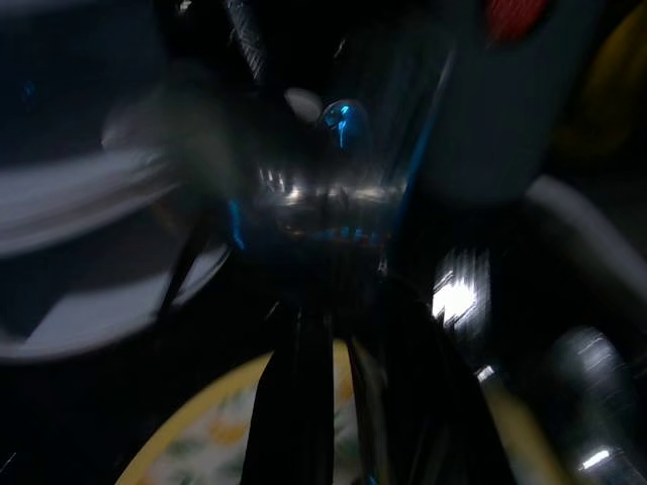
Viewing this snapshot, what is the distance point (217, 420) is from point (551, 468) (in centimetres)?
15.2

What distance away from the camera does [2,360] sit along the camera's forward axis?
0.250 metres

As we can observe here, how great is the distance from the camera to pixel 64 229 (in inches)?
8.39

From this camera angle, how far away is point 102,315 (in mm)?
271

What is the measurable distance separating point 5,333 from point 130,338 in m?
0.068

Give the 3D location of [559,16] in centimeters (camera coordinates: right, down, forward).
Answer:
(13.8, -13.3, 24.4)

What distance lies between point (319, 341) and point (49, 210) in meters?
0.193

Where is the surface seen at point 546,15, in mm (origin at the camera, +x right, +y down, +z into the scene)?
(130, -133, 244)

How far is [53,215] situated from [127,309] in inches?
3.50

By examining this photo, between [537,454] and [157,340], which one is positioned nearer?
[537,454]

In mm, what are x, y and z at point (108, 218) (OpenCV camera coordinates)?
(-120, -11, 224)

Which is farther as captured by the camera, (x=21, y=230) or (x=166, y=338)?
(x=166, y=338)

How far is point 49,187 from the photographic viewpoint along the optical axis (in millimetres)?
217

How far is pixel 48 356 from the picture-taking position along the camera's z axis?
0.255 metres

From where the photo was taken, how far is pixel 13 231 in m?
0.203

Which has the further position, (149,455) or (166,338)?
(166,338)

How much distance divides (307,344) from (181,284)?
0.231 meters

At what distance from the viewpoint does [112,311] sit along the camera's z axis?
0.896ft

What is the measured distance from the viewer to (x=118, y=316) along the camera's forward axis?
27.1 cm

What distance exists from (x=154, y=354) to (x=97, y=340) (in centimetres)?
3.9

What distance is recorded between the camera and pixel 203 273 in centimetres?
29.1
